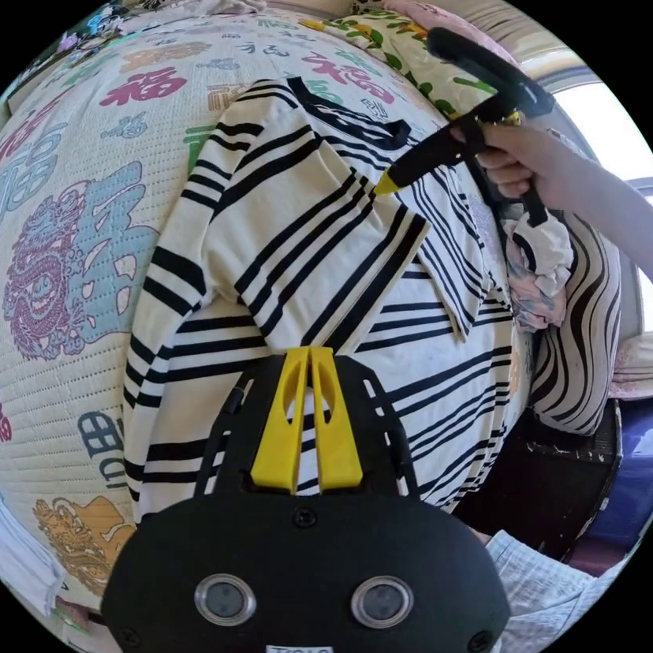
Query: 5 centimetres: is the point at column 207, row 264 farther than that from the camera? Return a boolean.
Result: True
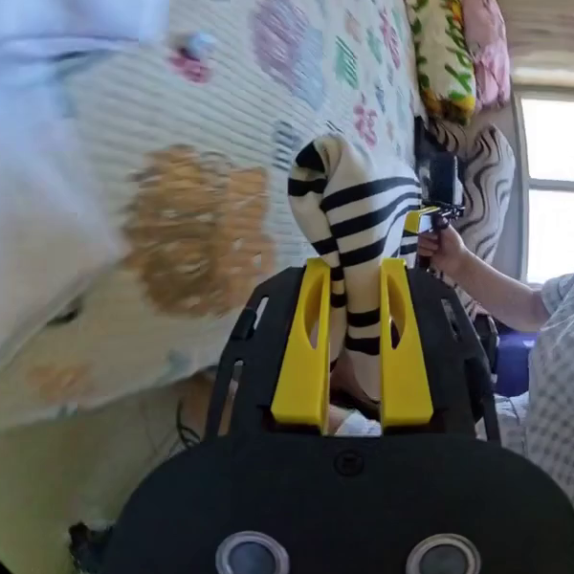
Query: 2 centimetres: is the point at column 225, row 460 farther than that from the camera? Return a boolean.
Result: True
